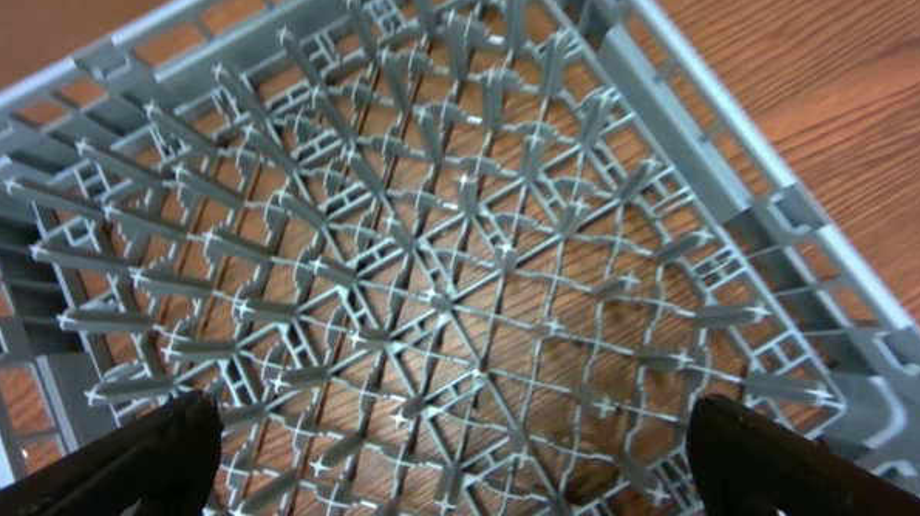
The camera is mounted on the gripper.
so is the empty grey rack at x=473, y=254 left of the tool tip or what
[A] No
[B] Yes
[A] No

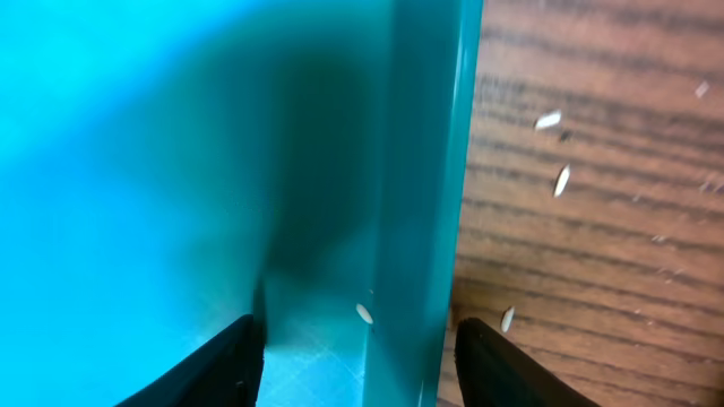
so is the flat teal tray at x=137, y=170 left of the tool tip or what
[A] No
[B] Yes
[B] Yes

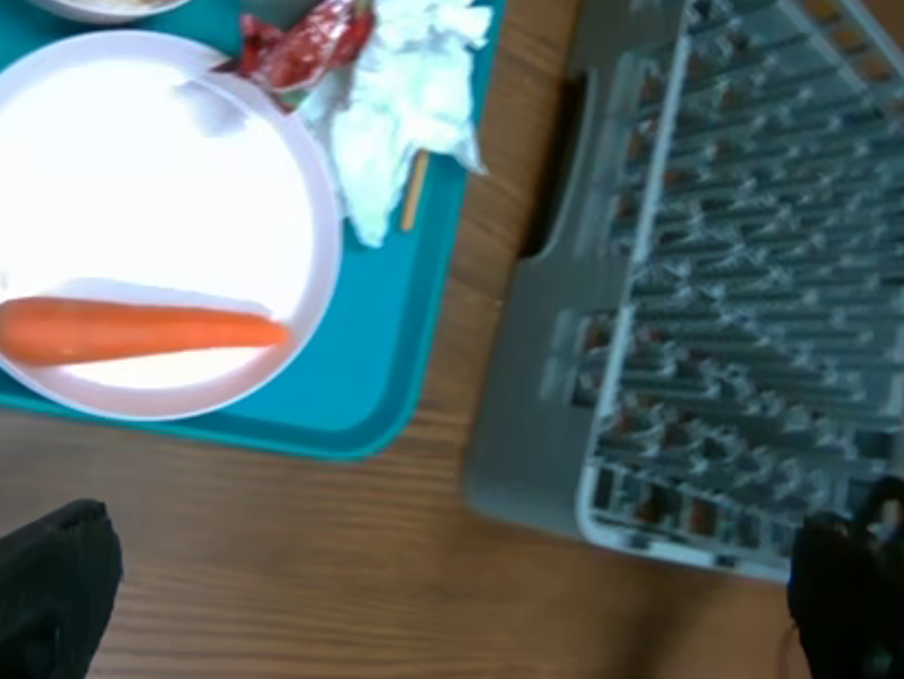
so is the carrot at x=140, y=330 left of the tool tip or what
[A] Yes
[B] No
[A] Yes

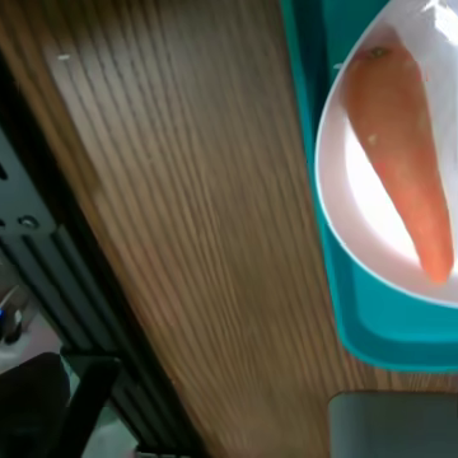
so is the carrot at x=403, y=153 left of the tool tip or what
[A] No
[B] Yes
[A] No

